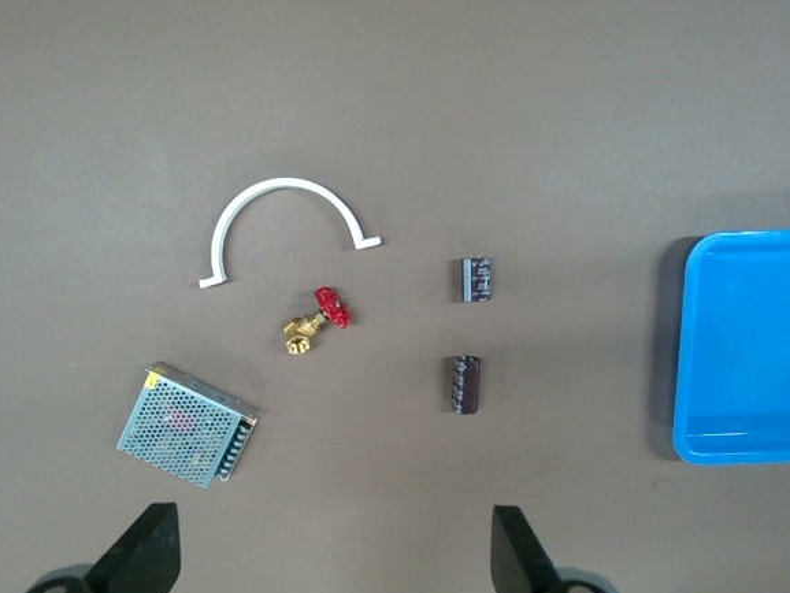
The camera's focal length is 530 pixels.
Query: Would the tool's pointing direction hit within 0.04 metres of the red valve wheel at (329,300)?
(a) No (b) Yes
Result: (a) No
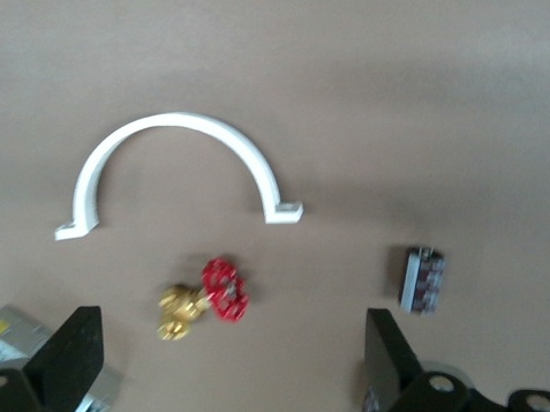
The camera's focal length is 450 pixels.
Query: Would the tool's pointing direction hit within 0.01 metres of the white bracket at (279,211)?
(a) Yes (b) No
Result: (b) No
